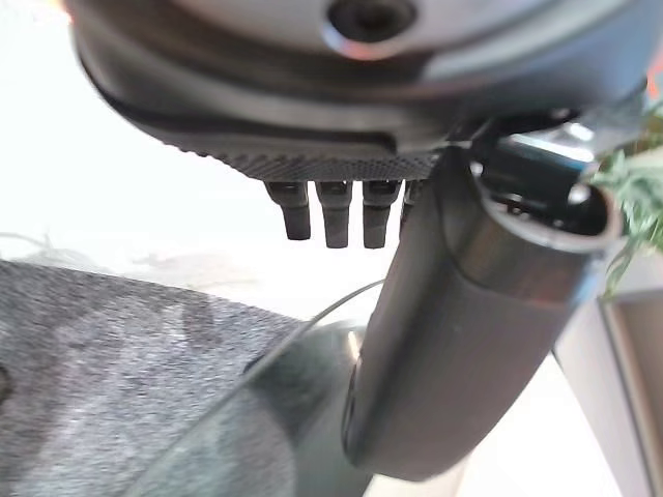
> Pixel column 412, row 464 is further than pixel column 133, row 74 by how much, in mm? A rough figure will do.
Around 38 millimeters
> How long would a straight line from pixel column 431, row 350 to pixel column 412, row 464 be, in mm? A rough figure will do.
Around 44 millimeters
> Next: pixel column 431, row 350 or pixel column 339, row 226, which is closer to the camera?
Pixel column 431, row 350
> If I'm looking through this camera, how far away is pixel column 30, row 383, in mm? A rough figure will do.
Around 375 millimeters
